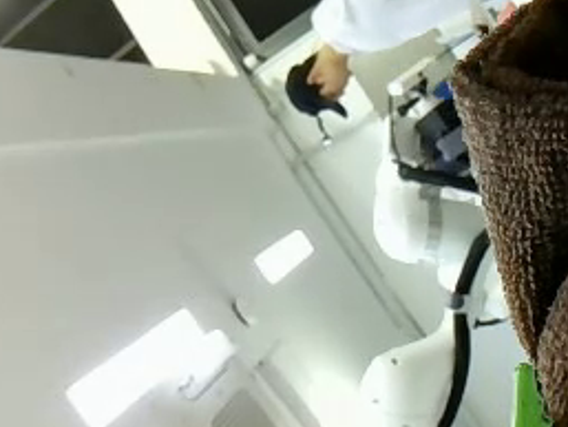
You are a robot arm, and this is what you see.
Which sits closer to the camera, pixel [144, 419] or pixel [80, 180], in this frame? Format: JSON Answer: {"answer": "pixel [144, 419]"}
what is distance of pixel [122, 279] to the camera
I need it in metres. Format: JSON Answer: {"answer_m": 3.25}
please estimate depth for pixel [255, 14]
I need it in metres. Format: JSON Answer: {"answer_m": 6.25}
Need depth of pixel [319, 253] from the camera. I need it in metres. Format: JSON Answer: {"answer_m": 5.40}
